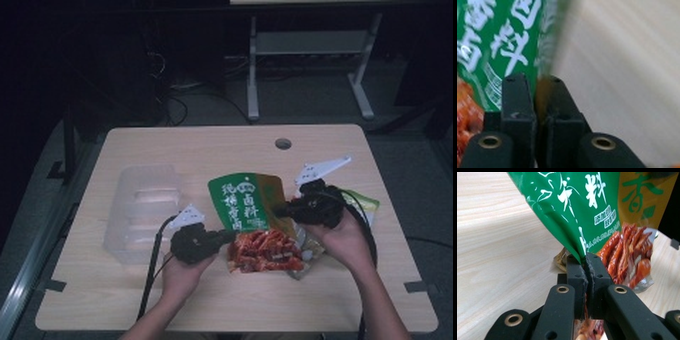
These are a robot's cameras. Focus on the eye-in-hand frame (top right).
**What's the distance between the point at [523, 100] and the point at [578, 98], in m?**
Straight line: 0.186 metres.

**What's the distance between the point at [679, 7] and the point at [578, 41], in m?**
Straight line: 0.113 metres.

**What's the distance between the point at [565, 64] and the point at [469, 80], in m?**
Straight line: 0.131 metres.

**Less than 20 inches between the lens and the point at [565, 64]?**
yes

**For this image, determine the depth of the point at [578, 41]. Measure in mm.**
Somewhere near 302 millimetres.

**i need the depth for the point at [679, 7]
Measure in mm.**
It's roughly 330 millimetres from the lens.

